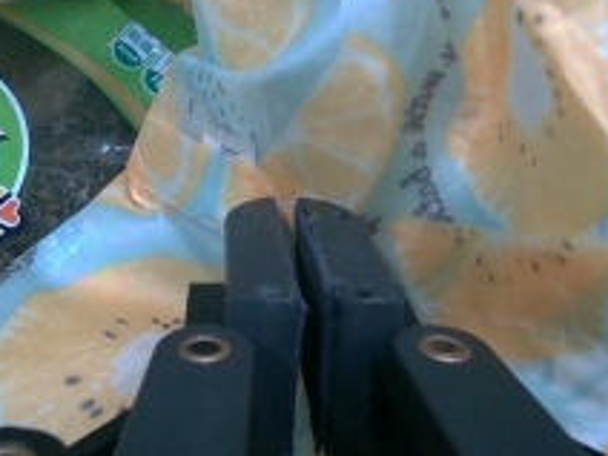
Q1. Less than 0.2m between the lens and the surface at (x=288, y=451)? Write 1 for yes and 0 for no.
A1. 1

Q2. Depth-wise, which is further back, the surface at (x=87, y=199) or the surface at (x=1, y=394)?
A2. The surface at (x=87, y=199) is deeper.

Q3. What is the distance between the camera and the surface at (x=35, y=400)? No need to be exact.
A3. Maybe 0.08m.

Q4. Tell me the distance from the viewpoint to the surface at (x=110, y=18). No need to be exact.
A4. 0.13m, roughly.

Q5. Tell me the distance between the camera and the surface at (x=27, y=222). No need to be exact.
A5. The surface at (x=27, y=222) sits about 0.12m away.

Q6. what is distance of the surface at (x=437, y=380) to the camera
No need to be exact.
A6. Its depth is about 0.07m.

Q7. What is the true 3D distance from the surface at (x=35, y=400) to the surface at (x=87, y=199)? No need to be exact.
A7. I'd say 0.05m.

